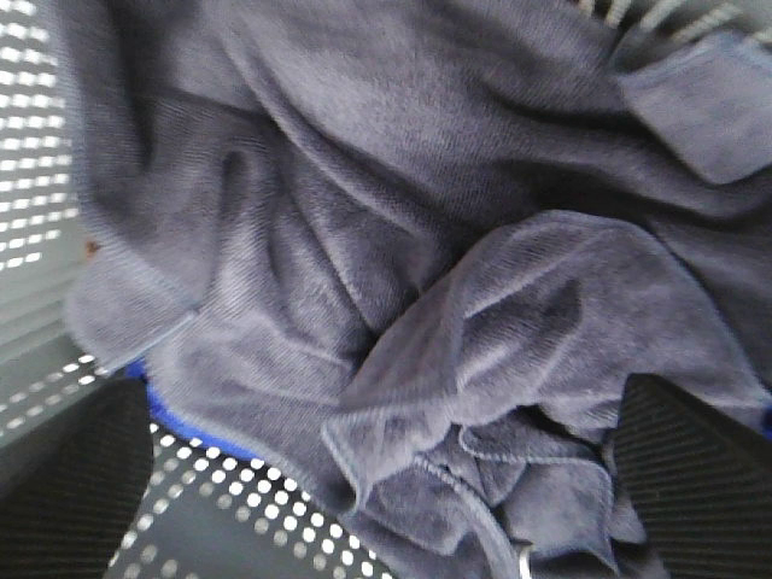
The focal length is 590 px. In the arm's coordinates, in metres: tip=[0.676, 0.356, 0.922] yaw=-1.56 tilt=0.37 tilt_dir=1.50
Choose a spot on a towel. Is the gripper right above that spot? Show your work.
Towel: pixel (422, 241)
Going straight down, the gripper lands at: (460, 300)
Offset right in the image ≈ -0.024 m
Offset up in the image ≈ 0.006 m
Image right, in the arm's axes = (cos(yaw), sin(yaw)) = (cos(-1.56), sin(-1.56)) = (0.011, -1.000)
Image up, in the arm's axes = (-sin(yaw), cos(yaw)) = (1.000, 0.011)
Move = offset right × image right + offset up × image up = -0.024 × (0.011, -1.000) + 0.006 × (1.000, 0.011) = (0.006, 0.024) m
Goal = tip + move = (0.676, 0.356) + (0.006, 0.024) = (0.682, 0.380) m
Length of the move = √(0.006² + 0.024²) = 0.025 m
Lined up (within 0.02 m)? 0.025 ≥ 0.02, so no
